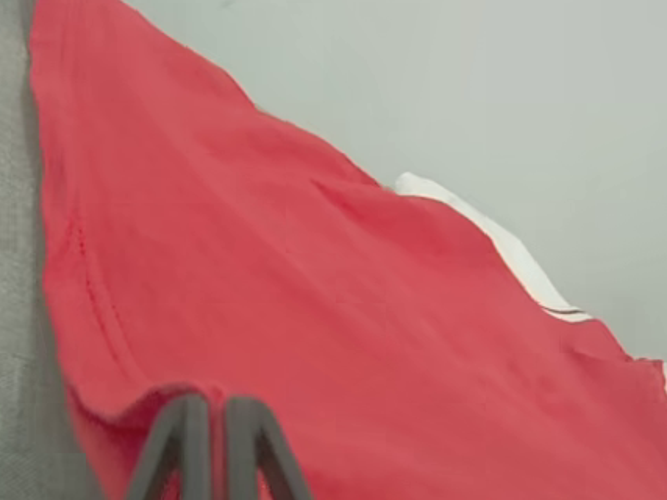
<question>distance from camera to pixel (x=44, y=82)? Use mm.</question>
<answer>255</answer>
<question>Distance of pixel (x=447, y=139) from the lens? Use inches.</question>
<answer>29.7</answer>
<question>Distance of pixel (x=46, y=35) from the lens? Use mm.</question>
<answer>279</answer>
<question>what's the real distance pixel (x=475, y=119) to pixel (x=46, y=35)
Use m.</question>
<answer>0.525</answer>
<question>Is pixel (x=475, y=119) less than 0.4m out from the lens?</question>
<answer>No</answer>
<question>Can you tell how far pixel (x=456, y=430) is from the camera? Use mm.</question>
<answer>241</answer>
